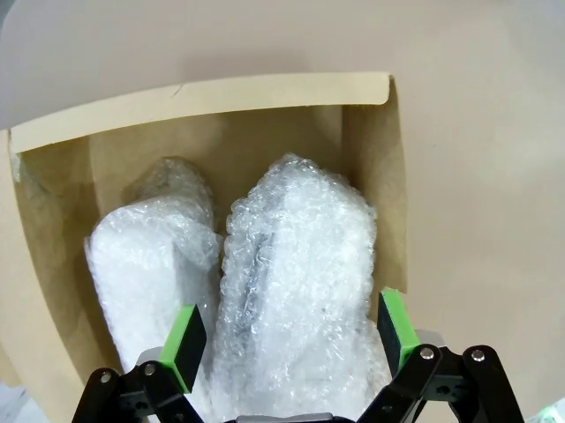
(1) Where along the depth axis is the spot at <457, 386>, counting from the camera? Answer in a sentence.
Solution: From where the picture was taken, the spot at <457, 386> is about 8.5cm away.
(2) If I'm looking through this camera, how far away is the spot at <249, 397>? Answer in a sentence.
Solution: The range from the camera to the spot at <249, 397> is 14.1cm.
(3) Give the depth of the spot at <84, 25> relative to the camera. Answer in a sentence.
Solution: The camera is separated from the spot at <84, 25> by 17.4cm.
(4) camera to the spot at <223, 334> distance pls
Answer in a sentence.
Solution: From where the picture was taken, the spot at <223, 334> is about 14.6cm away.
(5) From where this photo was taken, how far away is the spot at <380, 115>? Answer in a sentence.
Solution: In camera coordinates, the spot at <380, 115> has a depth of 14.1cm.
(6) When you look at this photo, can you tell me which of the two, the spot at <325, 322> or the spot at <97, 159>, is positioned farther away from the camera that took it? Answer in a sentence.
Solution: In this photo, of the spot at <325, 322> and the spot at <97, 159>, the more distant one is the spot at <97, 159>.
